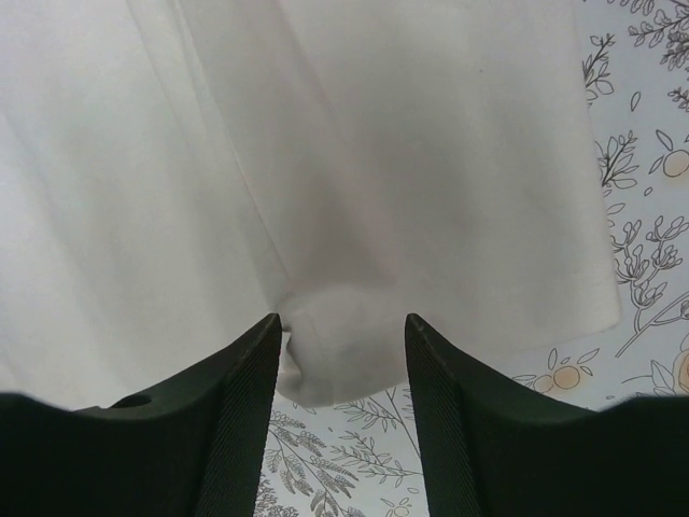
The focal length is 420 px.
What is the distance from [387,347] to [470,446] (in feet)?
0.358

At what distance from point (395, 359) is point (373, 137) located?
9.1 cm

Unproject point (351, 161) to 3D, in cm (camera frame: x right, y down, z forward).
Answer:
(0.2, -3.5, 14.5)

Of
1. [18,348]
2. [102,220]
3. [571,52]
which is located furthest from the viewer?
[18,348]

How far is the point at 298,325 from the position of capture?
0.555 feet

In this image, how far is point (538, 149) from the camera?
0.141 m

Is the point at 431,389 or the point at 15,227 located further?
the point at 15,227

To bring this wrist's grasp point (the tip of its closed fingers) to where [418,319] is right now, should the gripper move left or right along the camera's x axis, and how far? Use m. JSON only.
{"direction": "right", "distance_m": 0.025}

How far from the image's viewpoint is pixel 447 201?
15.0cm

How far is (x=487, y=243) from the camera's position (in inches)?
6.13

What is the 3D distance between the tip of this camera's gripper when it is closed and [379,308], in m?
0.024

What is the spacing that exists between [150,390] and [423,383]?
6.3 centimetres

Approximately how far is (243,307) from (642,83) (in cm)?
15.9

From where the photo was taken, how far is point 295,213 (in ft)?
0.505

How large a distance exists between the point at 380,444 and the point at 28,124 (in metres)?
0.194

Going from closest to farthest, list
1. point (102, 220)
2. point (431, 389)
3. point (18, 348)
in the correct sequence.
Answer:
point (431, 389)
point (102, 220)
point (18, 348)

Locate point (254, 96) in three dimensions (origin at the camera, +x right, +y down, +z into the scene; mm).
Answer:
(-29, -54, 137)

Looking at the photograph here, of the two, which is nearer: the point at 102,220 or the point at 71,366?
the point at 102,220

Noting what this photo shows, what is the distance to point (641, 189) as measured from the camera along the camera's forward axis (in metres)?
0.146

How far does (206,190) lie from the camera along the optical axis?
0.497 ft

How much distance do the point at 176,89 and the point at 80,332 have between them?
4.44 inches

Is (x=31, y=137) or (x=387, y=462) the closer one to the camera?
(x=31, y=137)

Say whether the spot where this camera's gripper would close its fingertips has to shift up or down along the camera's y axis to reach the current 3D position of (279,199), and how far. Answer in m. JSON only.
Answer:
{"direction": "up", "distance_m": 0.042}

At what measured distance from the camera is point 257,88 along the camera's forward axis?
0.136m

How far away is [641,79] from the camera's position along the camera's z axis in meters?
0.131

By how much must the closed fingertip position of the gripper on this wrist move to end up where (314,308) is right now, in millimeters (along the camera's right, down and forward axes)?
(-10, -1, 18)

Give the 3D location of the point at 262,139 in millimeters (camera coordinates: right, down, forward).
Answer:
(-28, -42, 143)
